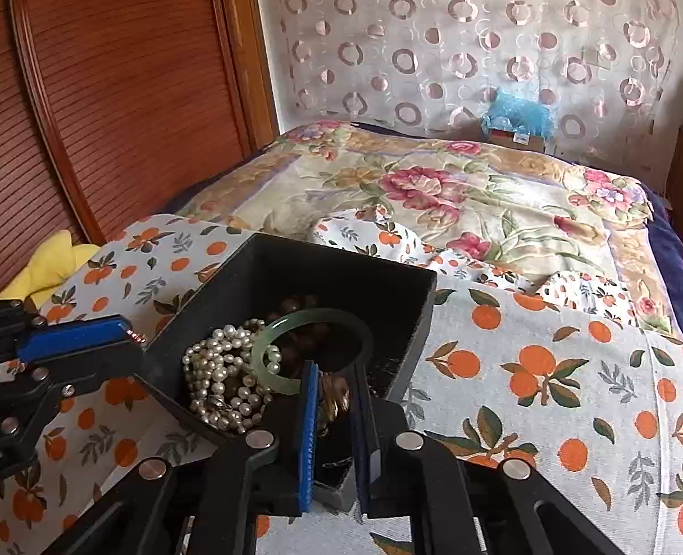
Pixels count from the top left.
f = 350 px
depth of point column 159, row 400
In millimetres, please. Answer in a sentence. The estimated depth of point column 159, row 400 from the camera is 156 millimetres.
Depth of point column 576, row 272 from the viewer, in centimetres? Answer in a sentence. From the lens, point column 576, row 272 is about 63.8 centimetres away.
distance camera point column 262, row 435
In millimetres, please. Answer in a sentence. Relative to the camera, point column 262, row 435 sits at a depth of 78 millimetres.
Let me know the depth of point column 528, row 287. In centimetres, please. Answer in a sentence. From the lens, point column 528, row 287 is about 60.3 centimetres away.
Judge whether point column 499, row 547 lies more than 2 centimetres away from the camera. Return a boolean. True
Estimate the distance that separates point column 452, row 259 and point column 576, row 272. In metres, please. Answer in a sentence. In the real scene, point column 452, row 259 and point column 576, row 272 are separated by 0.296 metres, point to point.
